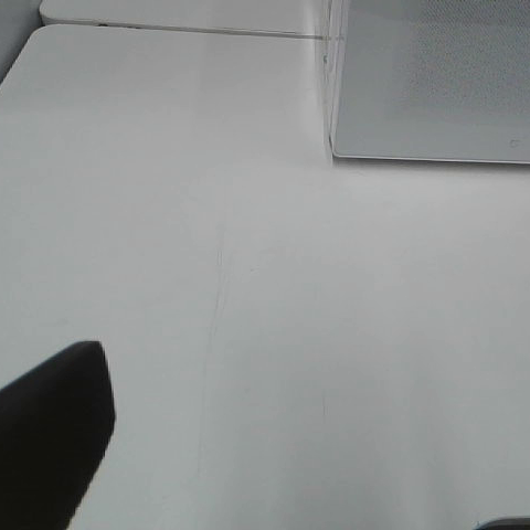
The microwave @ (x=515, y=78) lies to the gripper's right.
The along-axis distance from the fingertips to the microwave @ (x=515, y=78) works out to 15 in.
